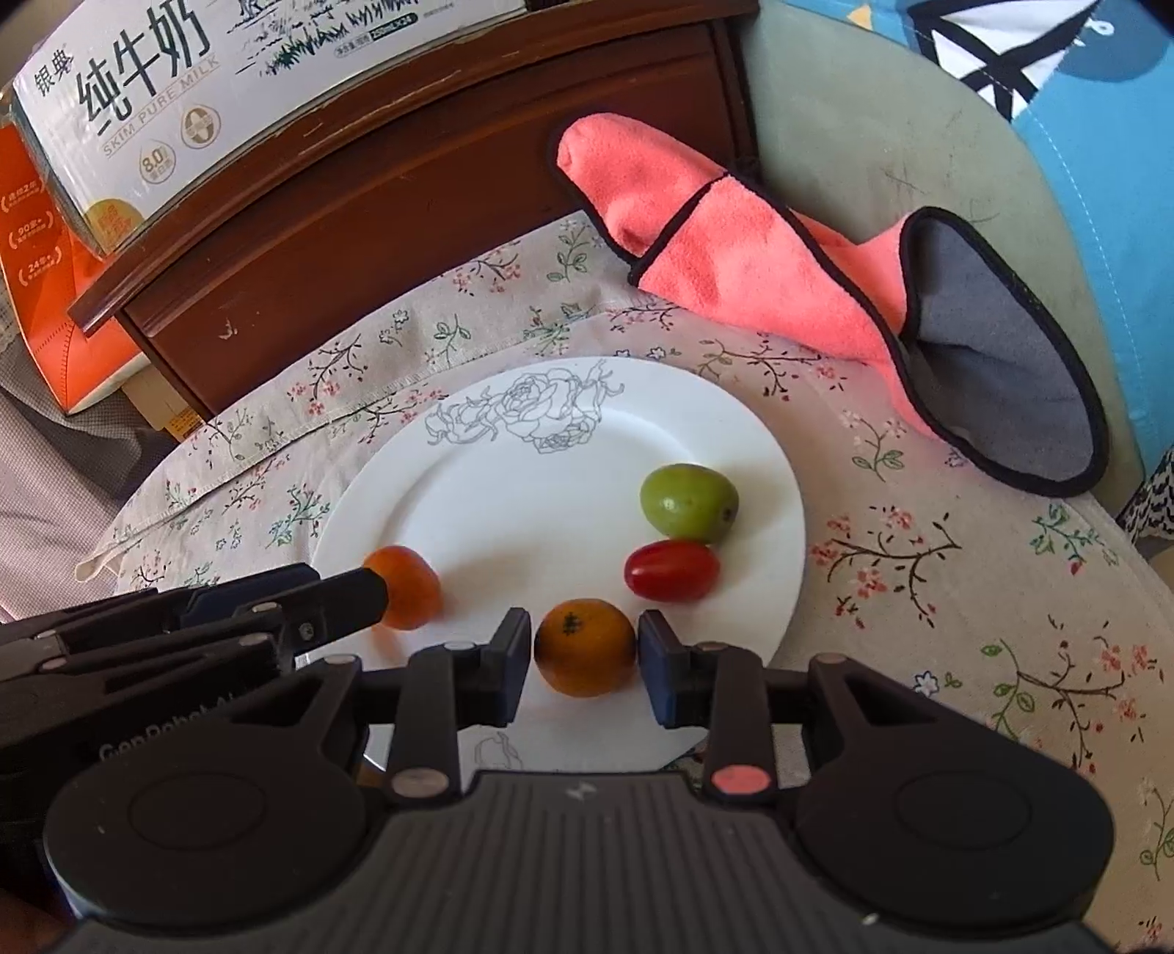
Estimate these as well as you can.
Q1. Could you work out the distance between the red tomato at (666, 571) and the cherry tomato at (413, 584)?
a: 48 mm b: 89 mm
A1. b

Q2. From this vantage point, how far off is the white plate at (515, 481)?
a: 241 mm b: 374 mm
A2. a

Q3. Determine the physical width of the green fruit at (690, 501).
a: 18 mm b: 35 mm
A3. b

Q4. Could you tell me the width of the red tomato at (666, 571)?
a: 38 mm b: 20 mm
A4. b

Q5. Let me know the depth of the red tomato at (666, 571).
a: 431 mm b: 273 mm c: 173 mm d: 678 mm
A5. c

Q6. Check the length of the red tomato at (666, 571).
a: 31 mm b: 51 mm c: 19 mm d: 11 mm
A6. a

